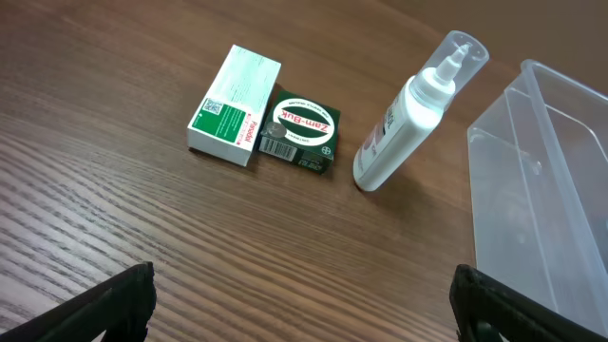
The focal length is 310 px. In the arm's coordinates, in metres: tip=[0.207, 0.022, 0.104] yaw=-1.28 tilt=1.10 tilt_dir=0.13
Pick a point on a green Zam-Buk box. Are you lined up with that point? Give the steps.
Green Zam-Buk box: at (300, 126)
Where the gripper would land, going straight down: (241, 334)
Error right in the picture ≈ 0.027 m
Error up in the picture ≈ 0.160 m
Picture right, in the arm's axes = (cos(yaw), sin(yaw)) = (cos(-1.28), sin(-1.28)) = (0.287, -0.958)
Picture up, in the arm's axes = (-sin(yaw), cos(yaw)) = (0.958, 0.287)
Move = error right × picture right + error up × picture up = 0.027 × (0.287, -0.958) + 0.160 × (0.958, 0.287) = (0.161, 0.020) m
Target = tip + move = (0.207, 0.022) + (0.161, 0.020) = (0.368, 0.042) m
Length of the move = √(0.161² + 0.020²) = 0.162 m
Lined up (within 0.02 m)? 0.162 ≥ 0.02, so no
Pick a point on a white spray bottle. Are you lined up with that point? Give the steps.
White spray bottle: at (410, 120)
Where the gripper would land, going straight down: (241, 334)
Error right in the picture ≈ 0.086 m
Error up in the picture ≈ 0.124 m
Picture right, in the arm's axes = (cos(yaw), sin(yaw)) = (cos(-1.28), sin(-1.28)) = (0.287, -0.958)
Picture up, in the arm's axes = (-sin(yaw), cos(yaw)) = (0.958, 0.287)
Move = error right × picture right + error up × picture up = 0.086 × (0.287, -0.958) + 0.124 × (0.958, 0.287) = (0.143, -0.047) m
Target = tip + move = (0.207, 0.022) + (0.143, -0.047) = (0.350, -0.025) m
Length of the move = √(0.143² + (-0.047)²) = 0.151 m
Lined up (within 0.02 m)? 0.151 ≥ 0.02, so no
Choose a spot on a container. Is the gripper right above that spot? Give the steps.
Container: at (539, 133)
Where the gripper would land, going straight down: (241, 334)
Error right in the picture ≈ 0.215 m
Error up in the picture ≈ 0.149 m
Picture right, in the arm's axes = (cos(yaw), sin(yaw)) = (cos(-1.28), sin(-1.28)) = (0.287, -0.958)
Picture up, in the arm's axes = (-sin(yaw), cos(yaw)) = (0.958, 0.287)
Move = error right × picture right + error up × picture up = 0.215 × (0.287, -0.958) + 0.149 × (0.958, 0.287) = (0.204, -0.163) m
Target = tip + move = (0.207, 0.022) + (0.204, -0.163) = (0.411, -0.141) m
Length of the move = √(0.204² + (-0.163)²) = 0.261 m
Lined up (within 0.02 m)? 0.261 ≥ 0.02, so no
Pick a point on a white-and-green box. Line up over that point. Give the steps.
White-and-green box: at (224, 123)
Where the gripper would land, going straight down: (241, 334)
Error right in the picture ≈ -0.035 m
Error up in the picture ≈ 0.143 m
Picture right, in the arm's axes = (cos(yaw), sin(yaw)) = (cos(-1.28), sin(-1.28)) = (0.287, -0.958)
Picture up, in the arm's axes = (-sin(yaw), cos(yaw)) = (0.958, 0.287)
Move = error right × picture right + error up × picture up = -0.035 × (0.287, -0.958) + 0.143 × (0.958, 0.287) = (0.127, 0.075) m
Target = tip + move = (0.207, 0.022) + (0.127, 0.075) = (0.334, 0.097) m
Length of the move = √(0.127² + 0.075²) = 0.147 m
Lined up already (within 0.02 m)? 0.147 ≥ 0.02, so no
